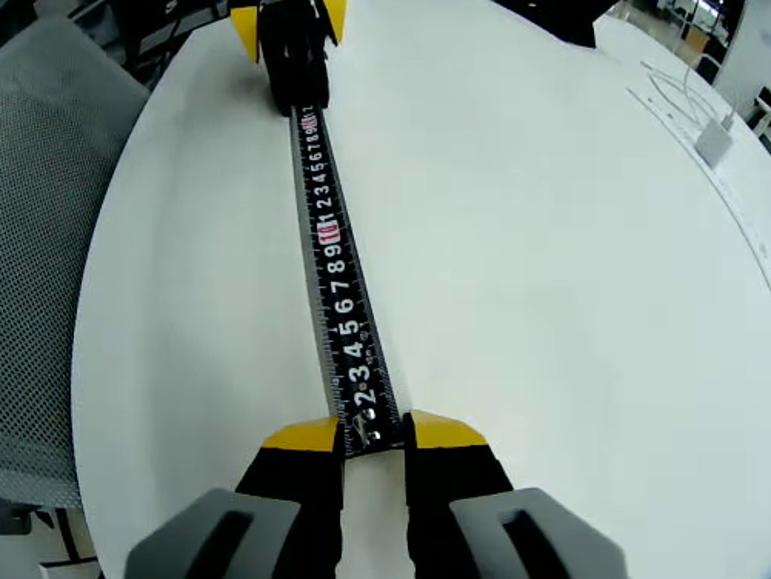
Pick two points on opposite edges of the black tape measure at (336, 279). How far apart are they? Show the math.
Actual size ≈ 2.4 cm
Endpoints: (310, 286), (361, 273)
Size in pixels = √((361 - 310)² + (286 - 273)²) = 53 px
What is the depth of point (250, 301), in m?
0.158
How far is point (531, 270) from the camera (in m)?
0.158
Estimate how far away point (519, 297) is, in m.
0.151
